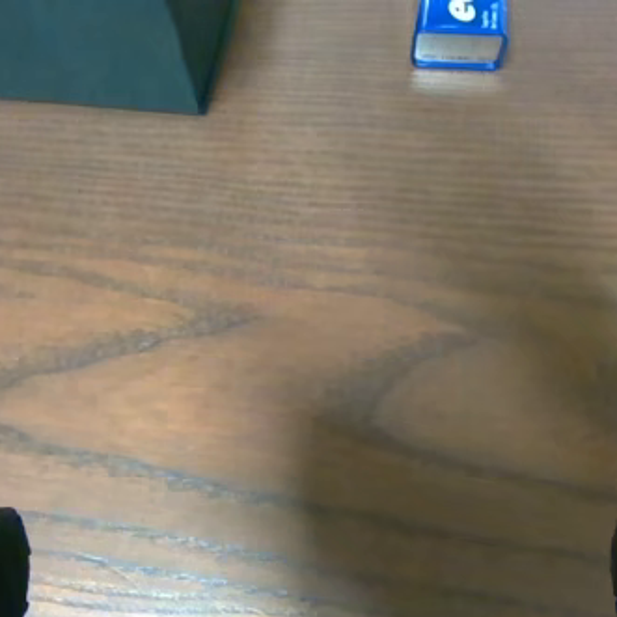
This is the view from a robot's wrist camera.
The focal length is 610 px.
Q: How far left or right should I steer the arm to line up with the small blue packet? A rough figure will do.
A: Right: 60 mm.
Q: Per the end effector's camera, does it need to go up or down to point at the small blue packet?
A: Up.
Q: Forward gap along the tool axis between gripper tips and the small blue packet? A rough figure will do.
A: Roughly 207 mm.
